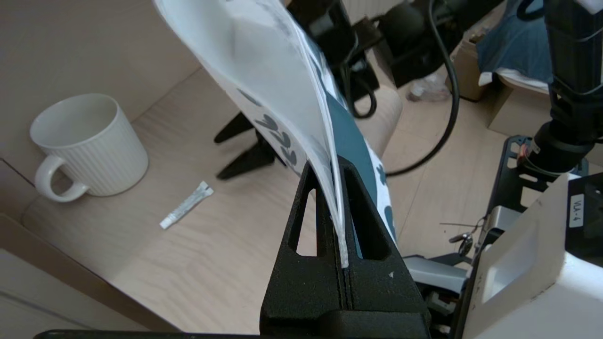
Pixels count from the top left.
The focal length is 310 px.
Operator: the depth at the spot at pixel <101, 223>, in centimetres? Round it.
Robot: 37 cm
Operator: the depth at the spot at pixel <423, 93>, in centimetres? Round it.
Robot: 156 cm
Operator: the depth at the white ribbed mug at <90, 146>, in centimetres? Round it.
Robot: 34 cm
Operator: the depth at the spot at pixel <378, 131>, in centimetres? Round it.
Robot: 47 cm
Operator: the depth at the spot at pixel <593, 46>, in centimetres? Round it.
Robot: 37 cm
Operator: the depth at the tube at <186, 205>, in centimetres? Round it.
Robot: 38 cm
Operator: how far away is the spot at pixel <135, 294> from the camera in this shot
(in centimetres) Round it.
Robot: 32 cm
